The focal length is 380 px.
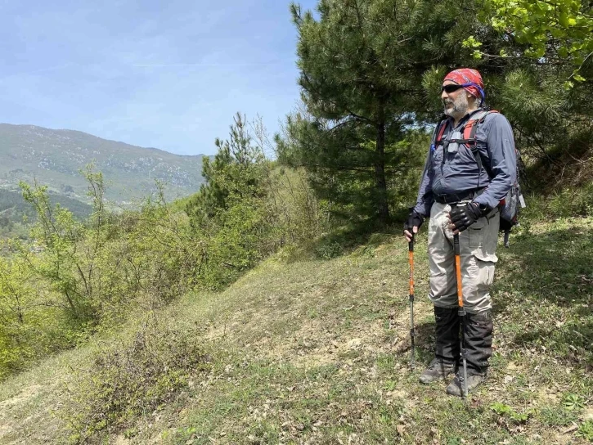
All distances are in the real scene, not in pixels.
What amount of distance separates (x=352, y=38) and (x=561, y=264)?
558 centimetres

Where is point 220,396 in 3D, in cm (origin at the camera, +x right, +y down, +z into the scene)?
(-86, 197, 429)

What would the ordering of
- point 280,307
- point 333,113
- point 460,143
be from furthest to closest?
point 333,113, point 280,307, point 460,143

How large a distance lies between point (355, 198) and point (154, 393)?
263 inches

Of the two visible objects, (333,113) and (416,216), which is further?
(333,113)

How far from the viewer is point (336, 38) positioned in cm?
784

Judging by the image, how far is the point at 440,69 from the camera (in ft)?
21.5

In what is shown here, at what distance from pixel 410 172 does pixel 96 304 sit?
1101cm

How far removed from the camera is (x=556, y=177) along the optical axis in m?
8.20

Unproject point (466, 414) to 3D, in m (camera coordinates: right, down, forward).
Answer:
(1.30, 1.46, 2.88)

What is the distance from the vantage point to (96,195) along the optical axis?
13.9 m

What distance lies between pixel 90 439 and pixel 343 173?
25.2ft

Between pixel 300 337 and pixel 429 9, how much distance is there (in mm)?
6162

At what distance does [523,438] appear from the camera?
2.59m

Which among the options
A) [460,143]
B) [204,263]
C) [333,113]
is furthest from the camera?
[204,263]

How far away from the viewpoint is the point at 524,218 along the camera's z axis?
7.27 m

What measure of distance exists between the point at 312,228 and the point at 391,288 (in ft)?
26.9

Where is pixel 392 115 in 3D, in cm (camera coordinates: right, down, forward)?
(234, -261, 926)

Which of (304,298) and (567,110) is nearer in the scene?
(567,110)

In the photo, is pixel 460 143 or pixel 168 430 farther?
pixel 168 430

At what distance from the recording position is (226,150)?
1703cm

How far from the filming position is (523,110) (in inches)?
215

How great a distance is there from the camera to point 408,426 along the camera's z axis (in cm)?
298
